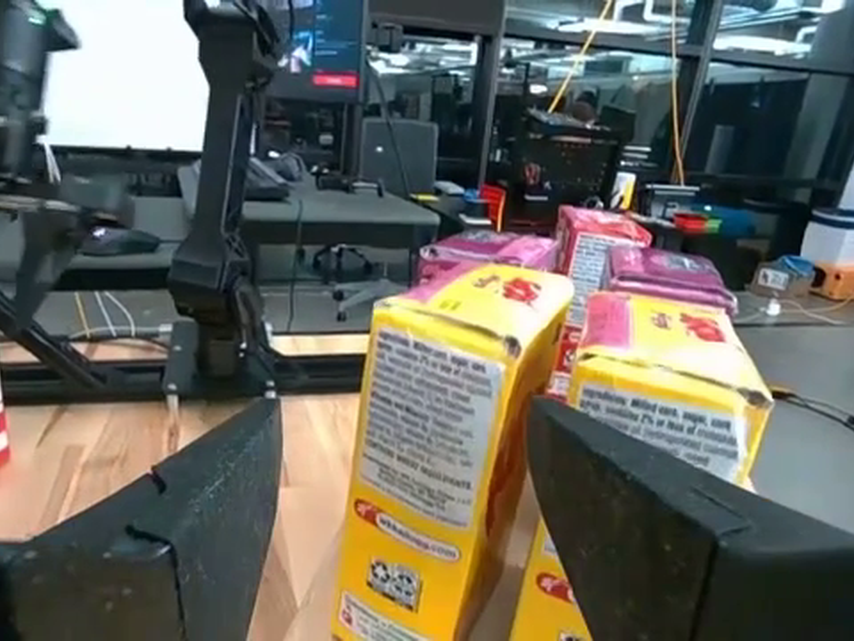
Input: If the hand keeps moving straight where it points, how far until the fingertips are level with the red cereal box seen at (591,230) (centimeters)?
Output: about 23.4 centimeters
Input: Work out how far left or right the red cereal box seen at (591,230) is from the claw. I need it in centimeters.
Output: right 12.4 centimeters
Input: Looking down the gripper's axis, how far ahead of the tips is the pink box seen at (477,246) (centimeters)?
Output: about 14.4 centimeters
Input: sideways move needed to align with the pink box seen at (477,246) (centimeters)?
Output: right 4.0 centimeters
